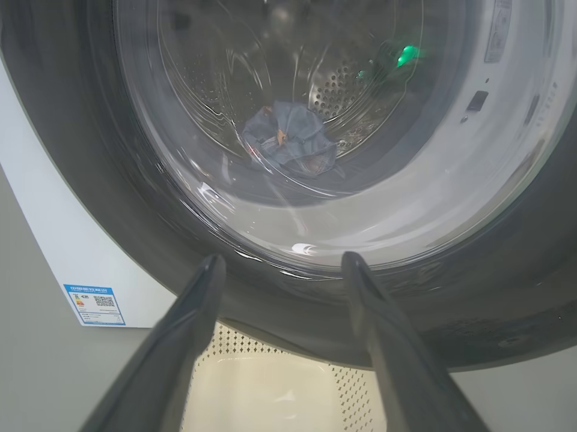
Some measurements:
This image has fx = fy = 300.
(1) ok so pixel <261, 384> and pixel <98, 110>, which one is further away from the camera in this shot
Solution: pixel <261, 384>
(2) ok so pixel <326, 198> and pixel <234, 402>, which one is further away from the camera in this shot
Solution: pixel <234, 402>
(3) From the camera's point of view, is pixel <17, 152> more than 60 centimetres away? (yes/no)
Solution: no
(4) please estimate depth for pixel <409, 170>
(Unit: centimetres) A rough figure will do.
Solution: 36 centimetres
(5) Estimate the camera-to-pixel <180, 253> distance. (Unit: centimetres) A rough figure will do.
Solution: 32 centimetres
